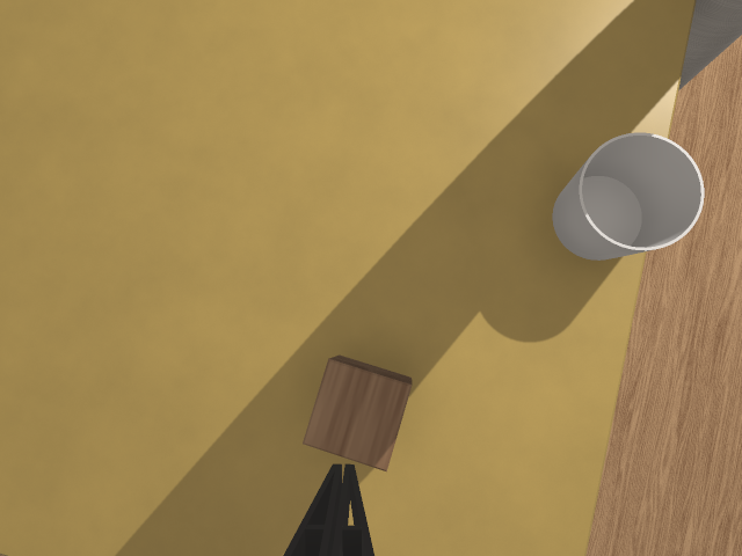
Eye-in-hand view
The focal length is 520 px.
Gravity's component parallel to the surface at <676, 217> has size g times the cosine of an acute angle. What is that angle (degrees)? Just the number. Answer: 3
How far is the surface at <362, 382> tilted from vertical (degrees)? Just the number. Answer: 90
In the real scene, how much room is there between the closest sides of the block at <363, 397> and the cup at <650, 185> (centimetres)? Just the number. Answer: 15
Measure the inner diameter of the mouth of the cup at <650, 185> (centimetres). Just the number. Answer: 7
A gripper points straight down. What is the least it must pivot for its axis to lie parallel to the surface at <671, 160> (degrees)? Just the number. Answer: 3
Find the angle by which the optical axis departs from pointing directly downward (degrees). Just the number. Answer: 7
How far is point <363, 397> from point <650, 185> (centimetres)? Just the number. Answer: 24
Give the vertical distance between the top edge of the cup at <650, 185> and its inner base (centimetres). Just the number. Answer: 7
